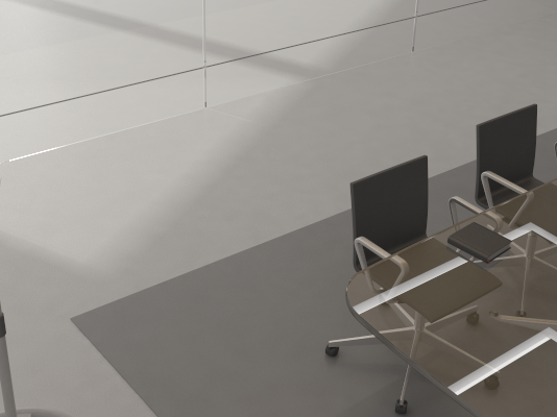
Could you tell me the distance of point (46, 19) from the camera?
5.14 m

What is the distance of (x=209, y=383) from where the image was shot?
12.6 feet

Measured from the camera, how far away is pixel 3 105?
5224mm

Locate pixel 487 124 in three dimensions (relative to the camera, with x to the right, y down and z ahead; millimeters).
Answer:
(955, -382, 4151)

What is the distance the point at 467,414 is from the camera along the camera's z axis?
3.68 metres

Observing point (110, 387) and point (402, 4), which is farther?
point (402, 4)

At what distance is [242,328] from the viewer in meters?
4.13

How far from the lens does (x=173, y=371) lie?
3890 millimetres

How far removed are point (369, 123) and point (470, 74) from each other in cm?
120

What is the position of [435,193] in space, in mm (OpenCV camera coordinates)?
(887, -84, 5178)

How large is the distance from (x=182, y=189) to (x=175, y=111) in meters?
0.93

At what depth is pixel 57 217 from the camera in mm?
4899

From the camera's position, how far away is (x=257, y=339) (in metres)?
4.07

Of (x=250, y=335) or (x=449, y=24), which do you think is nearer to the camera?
(x=250, y=335)

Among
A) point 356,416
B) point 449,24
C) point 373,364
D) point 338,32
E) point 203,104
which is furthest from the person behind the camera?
point 449,24

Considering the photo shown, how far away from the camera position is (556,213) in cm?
363

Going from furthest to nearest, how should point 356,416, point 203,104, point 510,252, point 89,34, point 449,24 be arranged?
point 449,24 → point 203,104 → point 89,34 → point 356,416 → point 510,252

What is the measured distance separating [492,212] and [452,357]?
0.93 meters

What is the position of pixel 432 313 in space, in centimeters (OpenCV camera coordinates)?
(51, 35, 307)

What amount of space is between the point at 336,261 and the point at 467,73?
2.70 meters

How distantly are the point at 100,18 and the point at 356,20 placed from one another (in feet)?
6.53

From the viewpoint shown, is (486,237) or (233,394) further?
(233,394)

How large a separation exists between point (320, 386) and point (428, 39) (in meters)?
3.98
